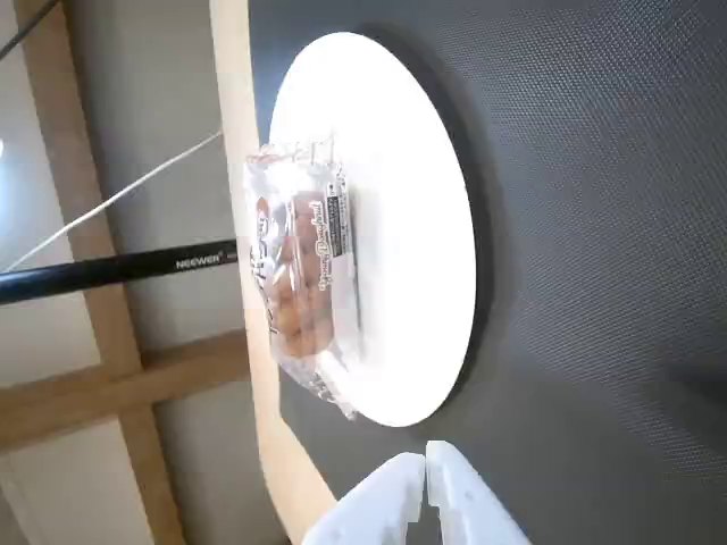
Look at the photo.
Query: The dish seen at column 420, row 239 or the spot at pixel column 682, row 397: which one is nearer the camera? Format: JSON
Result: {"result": "spot at pixel column 682, row 397"}
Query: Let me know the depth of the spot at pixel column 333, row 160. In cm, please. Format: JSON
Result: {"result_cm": 17.6}
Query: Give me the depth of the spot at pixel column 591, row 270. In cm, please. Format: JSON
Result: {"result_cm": 10.8}
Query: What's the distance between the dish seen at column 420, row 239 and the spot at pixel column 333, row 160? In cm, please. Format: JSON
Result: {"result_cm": 5.7}
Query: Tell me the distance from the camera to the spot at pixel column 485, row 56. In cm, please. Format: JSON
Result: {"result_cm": 11.7}
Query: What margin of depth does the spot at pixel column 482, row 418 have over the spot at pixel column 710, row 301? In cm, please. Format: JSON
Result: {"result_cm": 6.0}
